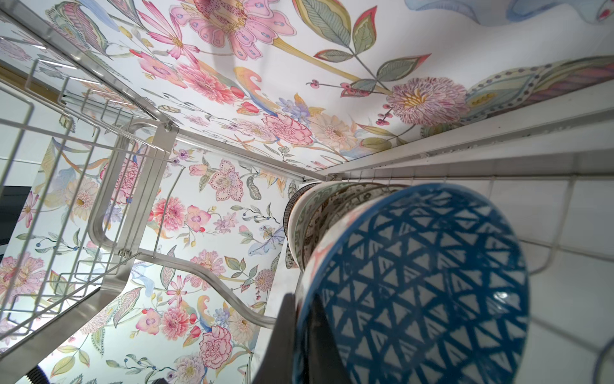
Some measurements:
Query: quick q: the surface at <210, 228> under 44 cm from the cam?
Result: No.
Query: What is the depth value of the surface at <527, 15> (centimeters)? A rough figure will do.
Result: The depth is 15 cm.
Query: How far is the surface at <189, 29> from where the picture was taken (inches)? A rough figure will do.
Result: 11 in or so.
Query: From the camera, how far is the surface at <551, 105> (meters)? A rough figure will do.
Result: Maybe 0.18 m.
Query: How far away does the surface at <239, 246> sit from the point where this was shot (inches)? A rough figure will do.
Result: 37 in from the camera.
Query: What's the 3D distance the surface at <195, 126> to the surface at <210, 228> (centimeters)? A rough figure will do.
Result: Looks like 40 cm.
